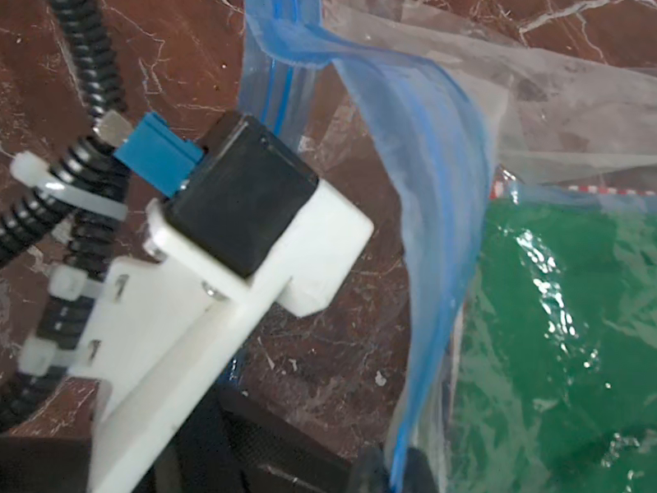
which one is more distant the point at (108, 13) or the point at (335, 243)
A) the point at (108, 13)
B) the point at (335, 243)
A

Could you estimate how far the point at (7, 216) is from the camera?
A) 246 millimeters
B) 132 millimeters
B

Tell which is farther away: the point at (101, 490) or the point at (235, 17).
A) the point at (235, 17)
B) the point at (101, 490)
A

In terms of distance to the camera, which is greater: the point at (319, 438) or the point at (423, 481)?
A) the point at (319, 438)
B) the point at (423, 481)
A

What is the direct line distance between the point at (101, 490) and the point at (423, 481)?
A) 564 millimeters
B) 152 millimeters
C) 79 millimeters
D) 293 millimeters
C

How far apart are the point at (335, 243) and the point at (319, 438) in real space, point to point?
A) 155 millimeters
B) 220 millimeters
A

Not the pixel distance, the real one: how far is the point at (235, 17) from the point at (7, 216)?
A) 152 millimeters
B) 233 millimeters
B

